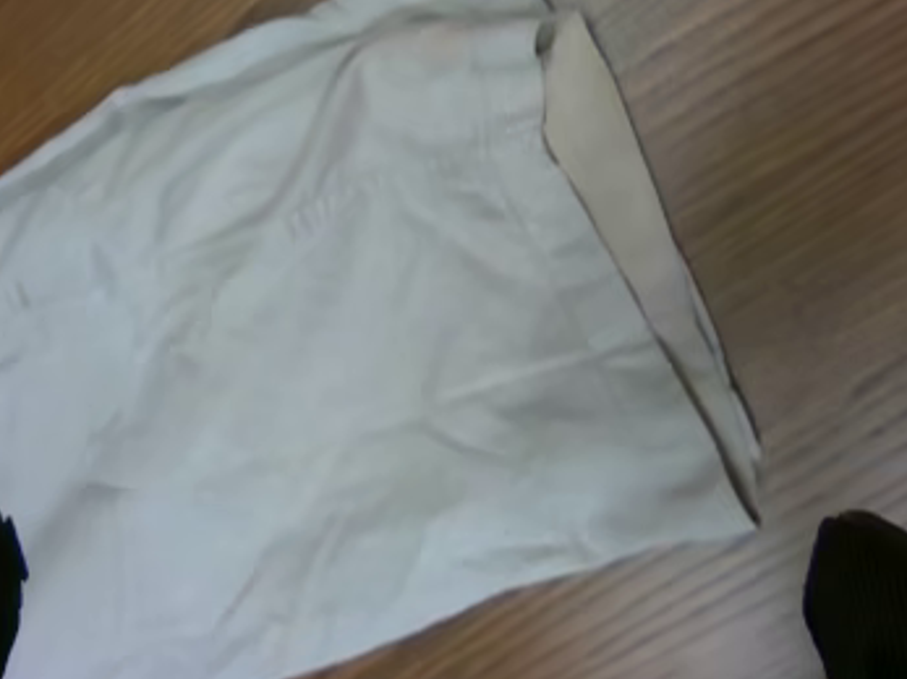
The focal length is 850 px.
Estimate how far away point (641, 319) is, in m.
0.37
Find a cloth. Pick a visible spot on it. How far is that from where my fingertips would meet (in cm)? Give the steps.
Where the fingertips would meet: at (411, 556), depth ≈ 9.5 cm
Cloth: at (273, 343), depth ≈ 39.8 cm
Forward = object depth - fingertip depth = 39.8 - 9.5 = 30.3 cm
Right of the fingertips ≈ -6.5 cm
Down from the fingertips ≈ 1.1 cm
Straight-line distance = √(forward² + right² + down²) = √(30.3² + (-6.5)² + 1.1²) = 31.0 cm
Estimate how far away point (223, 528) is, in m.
0.40
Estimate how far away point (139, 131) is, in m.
0.41
